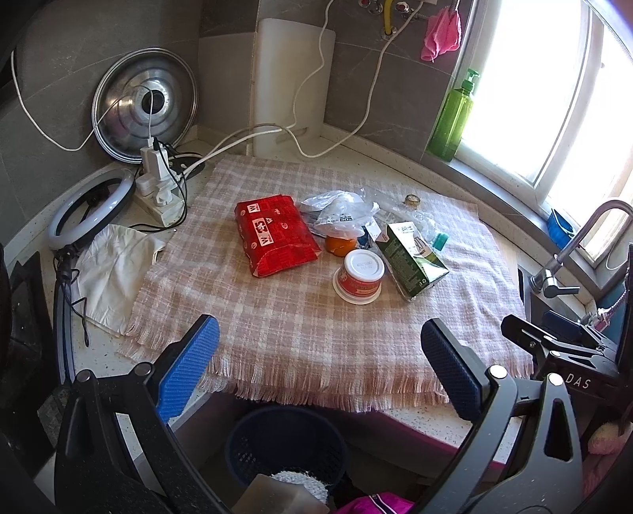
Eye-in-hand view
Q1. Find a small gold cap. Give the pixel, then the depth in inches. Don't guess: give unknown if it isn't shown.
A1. (x=412, y=201), 19.6 inches

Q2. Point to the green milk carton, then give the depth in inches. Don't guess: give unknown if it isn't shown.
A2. (x=412, y=261), 12.4 inches

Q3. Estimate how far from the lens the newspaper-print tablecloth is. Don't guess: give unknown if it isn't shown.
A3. unknown

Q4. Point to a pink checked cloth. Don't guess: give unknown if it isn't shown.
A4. (x=301, y=324)

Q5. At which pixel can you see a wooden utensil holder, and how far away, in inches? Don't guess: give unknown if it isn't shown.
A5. unknown

